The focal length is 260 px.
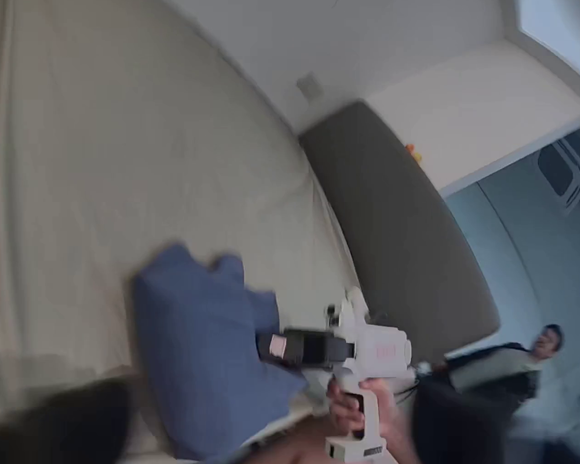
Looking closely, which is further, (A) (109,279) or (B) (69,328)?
(A) (109,279)

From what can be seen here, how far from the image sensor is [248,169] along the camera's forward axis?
1.864 feet

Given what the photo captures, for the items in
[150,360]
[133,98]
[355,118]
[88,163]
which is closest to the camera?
[150,360]

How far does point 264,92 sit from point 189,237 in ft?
4.483

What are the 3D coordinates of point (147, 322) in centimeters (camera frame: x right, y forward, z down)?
(-10.9, 17.1, 6.8)

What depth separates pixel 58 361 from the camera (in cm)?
10.5

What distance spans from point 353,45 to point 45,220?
160.4cm

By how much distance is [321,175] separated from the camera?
1402 mm

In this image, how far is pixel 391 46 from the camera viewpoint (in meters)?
1.238

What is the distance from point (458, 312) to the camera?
0.829 metres

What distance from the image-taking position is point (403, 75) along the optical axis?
1.425m

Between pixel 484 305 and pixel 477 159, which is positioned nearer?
pixel 484 305

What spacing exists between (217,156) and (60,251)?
1.161 feet

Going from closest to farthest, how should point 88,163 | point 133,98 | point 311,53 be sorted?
point 88,163 < point 133,98 < point 311,53

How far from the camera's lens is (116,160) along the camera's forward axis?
0.757 feet

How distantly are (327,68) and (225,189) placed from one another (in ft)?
4.274

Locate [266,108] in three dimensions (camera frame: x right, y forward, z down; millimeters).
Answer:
(-107, 1211, -622)

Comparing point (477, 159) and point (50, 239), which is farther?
point (477, 159)

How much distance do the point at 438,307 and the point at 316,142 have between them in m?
1.126

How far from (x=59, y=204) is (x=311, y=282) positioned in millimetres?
534

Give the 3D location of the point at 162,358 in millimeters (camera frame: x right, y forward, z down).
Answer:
(-93, 159, 91)

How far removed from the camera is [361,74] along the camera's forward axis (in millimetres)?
1391

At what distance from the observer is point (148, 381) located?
0.516 feet
